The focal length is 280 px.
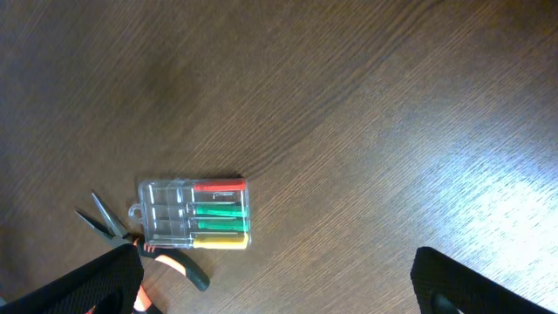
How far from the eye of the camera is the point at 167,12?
0.895 ft

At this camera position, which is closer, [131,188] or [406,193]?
[406,193]

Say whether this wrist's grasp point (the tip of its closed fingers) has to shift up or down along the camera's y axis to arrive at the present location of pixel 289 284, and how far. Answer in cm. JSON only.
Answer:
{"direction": "down", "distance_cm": 10.4}

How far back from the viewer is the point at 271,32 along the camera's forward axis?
0.867ft

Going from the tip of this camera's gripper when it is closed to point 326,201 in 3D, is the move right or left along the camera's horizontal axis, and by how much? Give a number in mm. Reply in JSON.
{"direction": "right", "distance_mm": 50}

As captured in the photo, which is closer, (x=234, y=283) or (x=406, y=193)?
(x=406, y=193)

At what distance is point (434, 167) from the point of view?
0.267 metres

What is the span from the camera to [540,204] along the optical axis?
10.28 inches

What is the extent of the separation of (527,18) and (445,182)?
0.154 meters

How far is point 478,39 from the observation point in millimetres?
245

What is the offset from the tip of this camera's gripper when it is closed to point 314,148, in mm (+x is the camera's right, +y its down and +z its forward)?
(37, -42, 182)

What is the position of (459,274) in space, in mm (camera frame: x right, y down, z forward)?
(47, 31, 72)

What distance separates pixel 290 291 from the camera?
0.305 metres

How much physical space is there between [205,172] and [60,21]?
214 mm

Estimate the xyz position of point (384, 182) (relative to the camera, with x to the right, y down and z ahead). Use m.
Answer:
(0.105, 0.026, 0.275)

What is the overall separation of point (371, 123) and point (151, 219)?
0.825 ft

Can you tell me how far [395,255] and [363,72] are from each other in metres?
0.184

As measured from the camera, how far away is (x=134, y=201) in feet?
1.016

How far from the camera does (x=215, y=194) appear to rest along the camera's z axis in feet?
0.955

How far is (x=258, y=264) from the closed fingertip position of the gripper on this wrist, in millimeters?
226

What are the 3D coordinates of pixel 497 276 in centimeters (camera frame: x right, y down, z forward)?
(21.8, 11.9, 27.6)

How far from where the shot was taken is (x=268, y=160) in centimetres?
28.5

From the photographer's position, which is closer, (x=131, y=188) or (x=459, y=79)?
(x=459, y=79)

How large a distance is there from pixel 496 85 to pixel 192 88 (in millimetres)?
282

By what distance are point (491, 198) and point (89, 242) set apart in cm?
42.9
